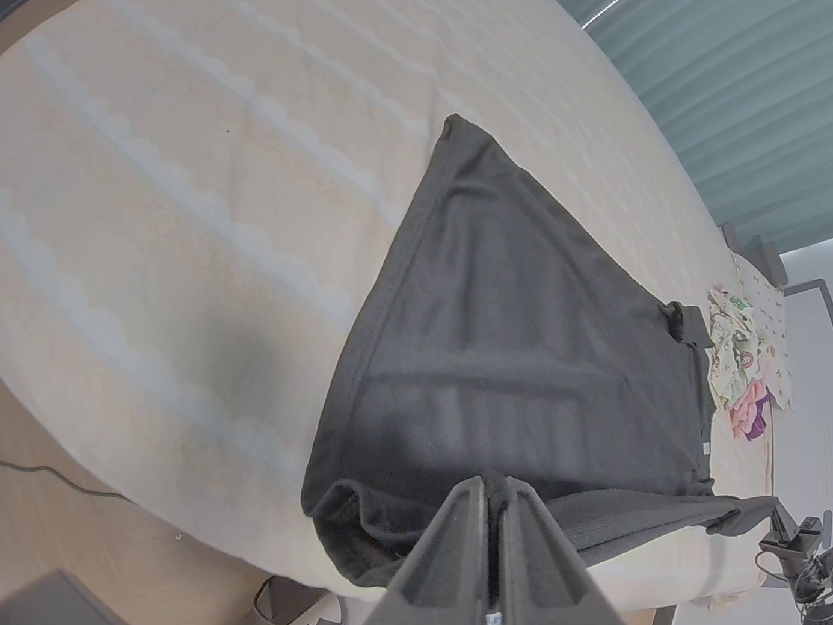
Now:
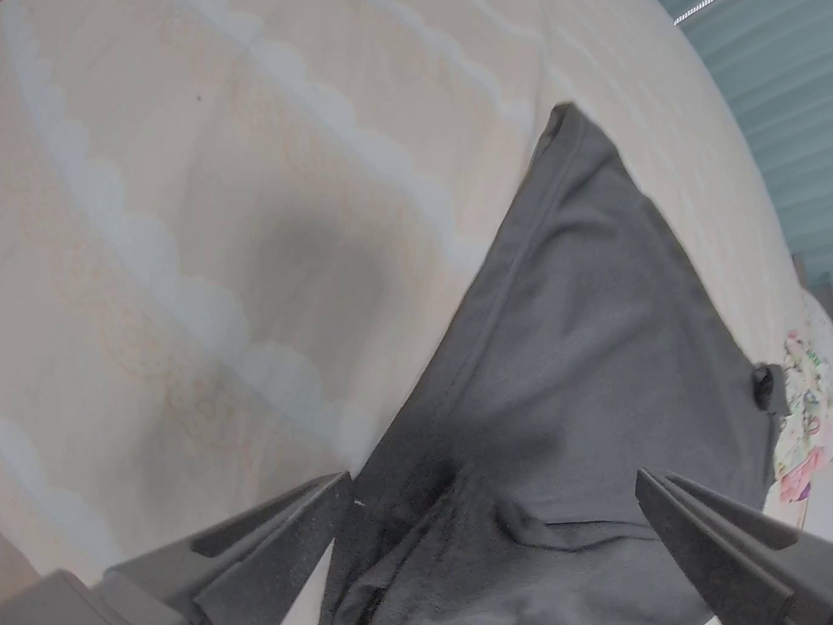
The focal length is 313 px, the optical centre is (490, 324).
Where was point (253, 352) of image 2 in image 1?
[275, 261]
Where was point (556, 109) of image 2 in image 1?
[447, 120]
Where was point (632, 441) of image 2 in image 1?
[527, 331]
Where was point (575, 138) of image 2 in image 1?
[461, 135]
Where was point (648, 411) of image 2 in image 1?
[540, 313]
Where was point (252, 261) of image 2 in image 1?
[272, 216]
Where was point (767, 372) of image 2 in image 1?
[676, 307]
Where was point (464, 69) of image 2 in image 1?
[381, 103]
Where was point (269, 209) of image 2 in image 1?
[278, 190]
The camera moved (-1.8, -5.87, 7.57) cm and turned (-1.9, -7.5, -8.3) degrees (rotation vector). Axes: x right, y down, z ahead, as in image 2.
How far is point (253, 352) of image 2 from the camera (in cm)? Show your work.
In image 1: (275, 261)
Lens distortion: too large to triangulate
Estimated depth: about 7.4 cm
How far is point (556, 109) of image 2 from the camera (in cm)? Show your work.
In image 1: (447, 120)
Lens distortion: too large to triangulate
Estimated depth: about 16.0 cm
